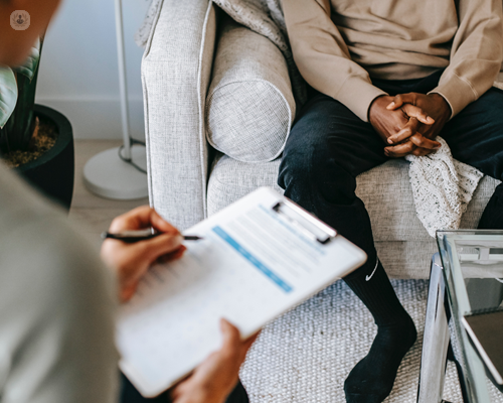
Which of the two, pixel (287,164) or the metal clipboard clip, is further from the camera?
Answer:
I'd go with pixel (287,164).
Depth estimate for the black pen @ (142,236), please. Give it in m.
Answer:
The black pen @ (142,236) sits about 0.90 metres away.
In this picture, how far from the camera is the clipboard @ (227,286) in m?
Answer:
It's roughly 0.89 metres from the lens.
Range to pixel (175,26) in m?
Answer:
Looks like 1.44 metres.
Along the viewing direction, how far away is pixel (469,204) in m?
Answer:
Maybe 1.41 metres.
For this image, determine the depth of pixel (366,270). Give it in m.
Answer:
1.35 metres.
